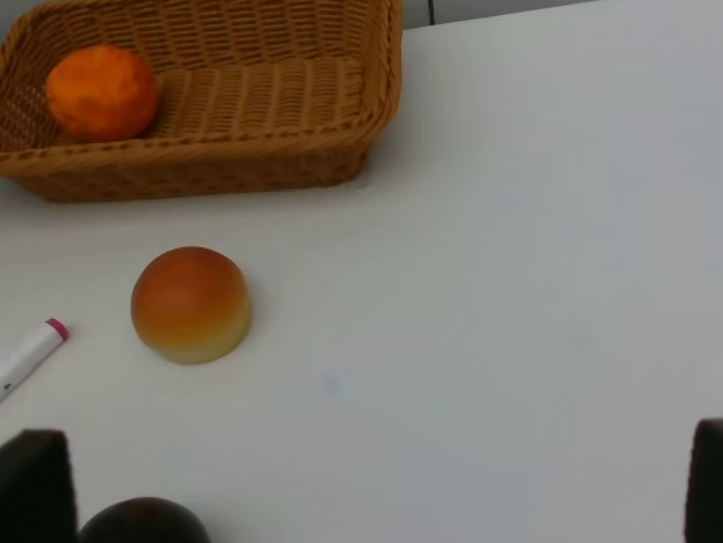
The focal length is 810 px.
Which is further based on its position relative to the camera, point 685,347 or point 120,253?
point 120,253

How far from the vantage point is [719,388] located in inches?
16.04

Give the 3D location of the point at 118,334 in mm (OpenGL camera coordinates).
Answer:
(-145, -37, -486)

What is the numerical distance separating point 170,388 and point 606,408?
232 millimetres

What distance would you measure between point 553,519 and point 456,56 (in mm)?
369

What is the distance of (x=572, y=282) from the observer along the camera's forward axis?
0.463 metres

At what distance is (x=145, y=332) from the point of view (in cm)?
44.6

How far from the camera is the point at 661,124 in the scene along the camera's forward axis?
0.537m

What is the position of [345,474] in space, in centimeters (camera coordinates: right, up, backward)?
(-0.8, -10.1, -40.6)

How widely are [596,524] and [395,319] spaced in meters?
0.153

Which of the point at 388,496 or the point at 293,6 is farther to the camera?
the point at 293,6

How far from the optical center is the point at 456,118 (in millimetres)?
572

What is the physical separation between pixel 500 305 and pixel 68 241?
0.290 m

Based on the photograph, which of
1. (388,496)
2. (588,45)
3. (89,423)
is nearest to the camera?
(388,496)

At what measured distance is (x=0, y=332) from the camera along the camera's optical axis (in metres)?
0.501

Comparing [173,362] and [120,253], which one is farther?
[120,253]

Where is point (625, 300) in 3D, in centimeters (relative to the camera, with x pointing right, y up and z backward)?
(14.4, -1.6, -45.0)

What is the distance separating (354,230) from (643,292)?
176mm

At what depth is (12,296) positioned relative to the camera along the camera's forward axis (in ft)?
1.706

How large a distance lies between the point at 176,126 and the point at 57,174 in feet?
0.376

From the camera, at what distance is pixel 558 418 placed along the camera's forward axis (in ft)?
1.343

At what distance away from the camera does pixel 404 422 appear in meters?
0.420

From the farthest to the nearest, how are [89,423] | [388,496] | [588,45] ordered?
[588,45] > [89,423] > [388,496]
